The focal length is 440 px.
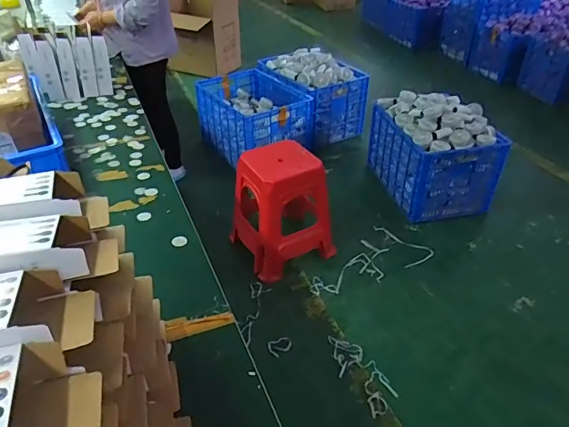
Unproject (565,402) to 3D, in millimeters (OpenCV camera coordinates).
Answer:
(902, 607, 1410)

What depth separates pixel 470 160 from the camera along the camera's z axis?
6.207 ft

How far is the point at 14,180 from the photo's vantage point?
0.622 metres

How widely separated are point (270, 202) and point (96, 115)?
670 mm

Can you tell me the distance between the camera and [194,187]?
2.383 meters

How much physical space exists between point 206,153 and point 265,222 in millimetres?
1044

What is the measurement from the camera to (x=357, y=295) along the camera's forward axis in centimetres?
177.3

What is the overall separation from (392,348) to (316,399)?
0.318 meters

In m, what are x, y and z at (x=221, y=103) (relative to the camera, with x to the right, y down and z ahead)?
(-0.323, -0.563, 2.238)

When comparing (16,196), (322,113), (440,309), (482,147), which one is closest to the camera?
(16,196)

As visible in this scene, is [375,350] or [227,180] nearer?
[375,350]

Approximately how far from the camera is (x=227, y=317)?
0.831 m

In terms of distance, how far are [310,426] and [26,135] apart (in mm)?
1235

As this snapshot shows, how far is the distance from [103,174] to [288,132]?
1.247 m

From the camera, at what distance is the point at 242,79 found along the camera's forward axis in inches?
97.12

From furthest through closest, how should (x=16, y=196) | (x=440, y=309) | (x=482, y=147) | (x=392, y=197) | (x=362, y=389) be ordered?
(x=392, y=197) > (x=482, y=147) > (x=440, y=309) > (x=362, y=389) > (x=16, y=196)

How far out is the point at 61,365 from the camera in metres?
0.451

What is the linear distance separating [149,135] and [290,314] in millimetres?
816

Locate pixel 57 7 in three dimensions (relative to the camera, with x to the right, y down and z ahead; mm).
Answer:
(-1177, -1071, 2271)

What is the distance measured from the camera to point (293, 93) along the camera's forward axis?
7.658 ft

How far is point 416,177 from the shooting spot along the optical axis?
1.964 metres

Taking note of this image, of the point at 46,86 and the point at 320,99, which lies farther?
the point at 320,99
